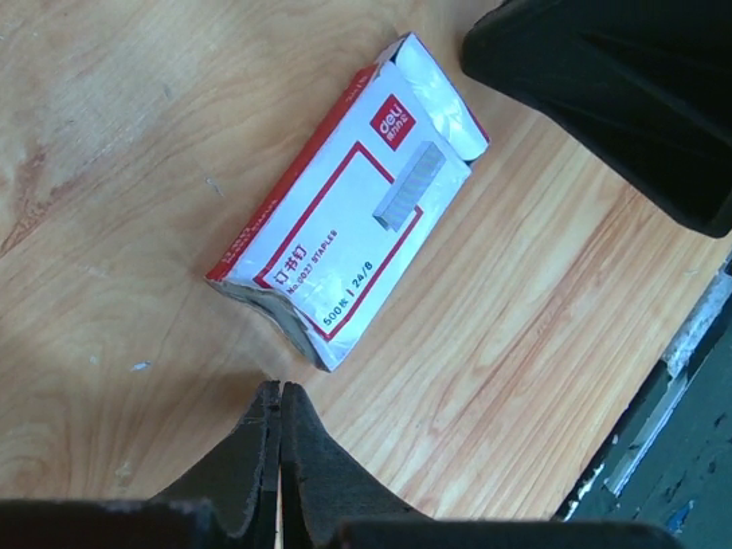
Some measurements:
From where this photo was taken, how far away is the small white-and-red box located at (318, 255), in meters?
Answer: 0.140 m
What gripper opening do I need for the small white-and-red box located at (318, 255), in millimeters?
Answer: 39 mm
